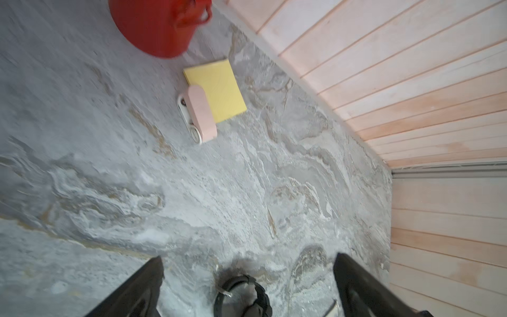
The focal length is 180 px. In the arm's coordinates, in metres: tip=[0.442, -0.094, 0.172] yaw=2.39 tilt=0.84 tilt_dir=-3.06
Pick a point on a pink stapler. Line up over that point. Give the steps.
Pink stapler: pixel (192, 101)
Going straight down, the gripper lands at: (173, 218)
Gap right in the picture: about 0.008 m
Gap up in the picture: about 0.131 m
Picture right, in the arm's axes = (cos(yaw), sin(yaw)) = (cos(2.39), sin(2.39)) = (-0.731, 0.683)
Picture up, in the arm's axes = (-sin(yaw), cos(yaw)) = (-0.683, -0.731)
Move = gap right * picture right + gap up * picture up = 0.008 * (-0.731, 0.683) + 0.131 * (-0.683, -0.731) = (-0.095, -0.090) m
Goal = tip + move = (0.442, -0.094) + (-0.095, -0.090) = (0.347, -0.184) m
Length of the move = sqrt((-0.095)^2 + (-0.090)^2) = 0.131 m
Lined up to begin with (within 0.02 m)? 0.131 >= 0.02, so no
